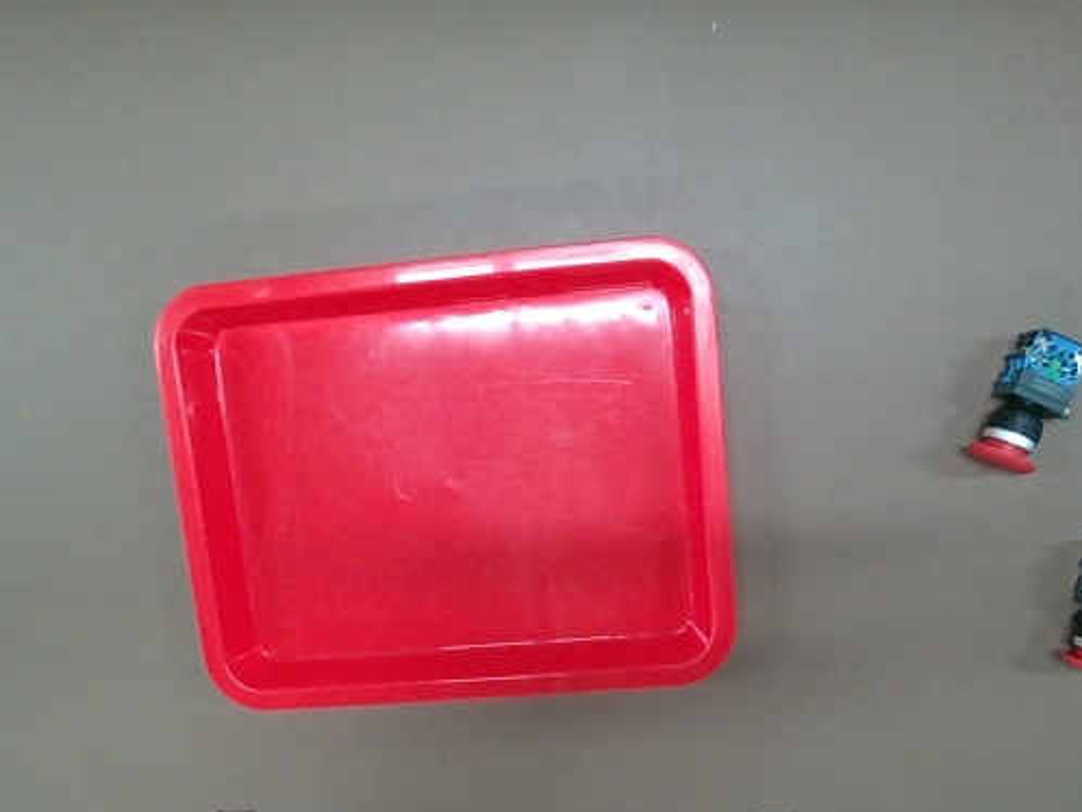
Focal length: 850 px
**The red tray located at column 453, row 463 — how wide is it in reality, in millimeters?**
330 millimeters

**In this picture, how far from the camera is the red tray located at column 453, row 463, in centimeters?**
52.3 centimeters

